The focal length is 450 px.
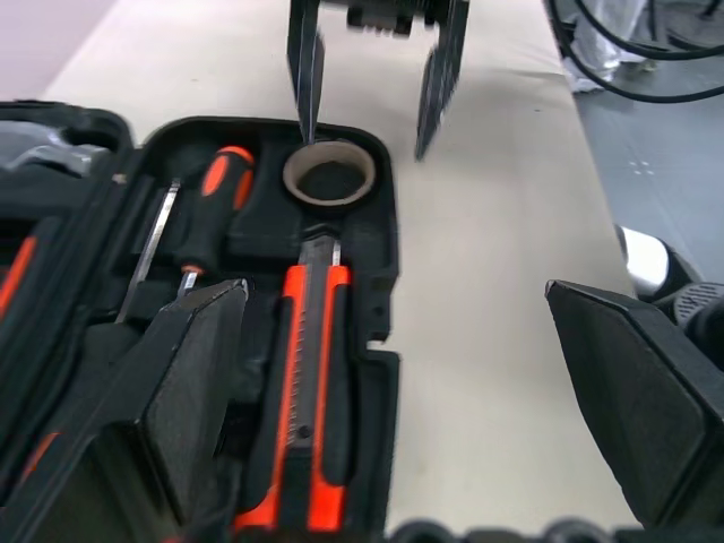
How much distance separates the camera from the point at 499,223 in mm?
251

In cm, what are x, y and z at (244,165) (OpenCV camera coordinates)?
(-6.4, -6.0, 24.3)

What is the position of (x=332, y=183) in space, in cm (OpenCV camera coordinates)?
(-1.6, -4.9, 24.1)

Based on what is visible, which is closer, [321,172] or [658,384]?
[658,384]

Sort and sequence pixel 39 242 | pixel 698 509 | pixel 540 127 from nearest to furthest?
pixel 698 509 → pixel 39 242 → pixel 540 127

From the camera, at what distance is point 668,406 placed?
2.55 inches

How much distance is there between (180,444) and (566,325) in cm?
7.9

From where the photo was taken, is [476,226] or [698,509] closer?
[698,509]

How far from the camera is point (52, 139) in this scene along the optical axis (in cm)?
24.6

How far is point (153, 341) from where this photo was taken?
0.070 metres

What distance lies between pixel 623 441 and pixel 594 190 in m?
0.233

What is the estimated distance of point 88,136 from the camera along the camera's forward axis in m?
0.255

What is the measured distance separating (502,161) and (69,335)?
25.0cm

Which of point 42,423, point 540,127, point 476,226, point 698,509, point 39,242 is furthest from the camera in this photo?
point 540,127

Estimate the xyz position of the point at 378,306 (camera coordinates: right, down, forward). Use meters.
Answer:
(0.007, 0.013, 0.191)

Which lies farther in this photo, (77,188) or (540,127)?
(540,127)

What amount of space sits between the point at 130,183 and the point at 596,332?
223mm

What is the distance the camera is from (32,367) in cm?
17.0

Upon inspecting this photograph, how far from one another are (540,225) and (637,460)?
0.198 meters

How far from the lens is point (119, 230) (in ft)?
0.700

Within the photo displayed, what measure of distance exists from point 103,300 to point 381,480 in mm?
138

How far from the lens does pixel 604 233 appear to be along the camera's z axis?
0.824ft

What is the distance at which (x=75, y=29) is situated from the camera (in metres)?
0.351
